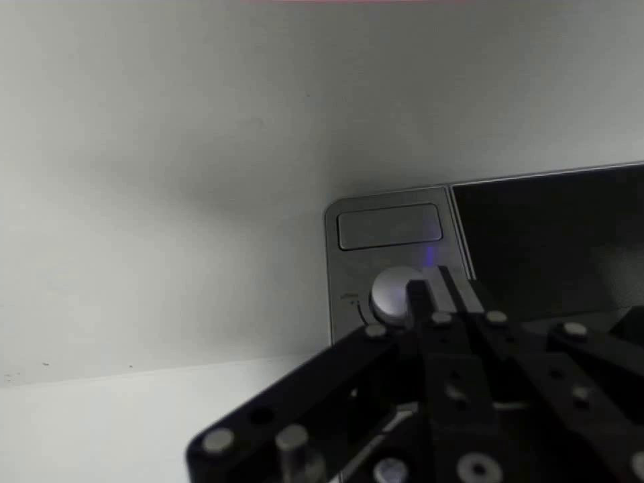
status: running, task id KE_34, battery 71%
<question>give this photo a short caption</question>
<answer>gripper at an appliance control panel</answer>
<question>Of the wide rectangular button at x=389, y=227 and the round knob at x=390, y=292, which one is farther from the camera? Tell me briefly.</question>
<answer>Farther: the wide rectangular button</answer>
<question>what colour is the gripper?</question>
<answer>black</answer>
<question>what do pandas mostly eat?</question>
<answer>pandas mostly eat bamboo.</answer>
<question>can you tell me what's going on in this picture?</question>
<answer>a black gripper is reaching over the control panel of an appliance with a dark front, set against pale surfaces.</answer>
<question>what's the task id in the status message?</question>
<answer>KE_34</answer>
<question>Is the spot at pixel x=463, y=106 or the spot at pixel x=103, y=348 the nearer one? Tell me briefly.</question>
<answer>It looks like the spot at pixel x=463, y=106 is nearer.</answer>
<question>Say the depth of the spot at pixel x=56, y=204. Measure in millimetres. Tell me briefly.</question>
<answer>295 millimetres or so.</answer>
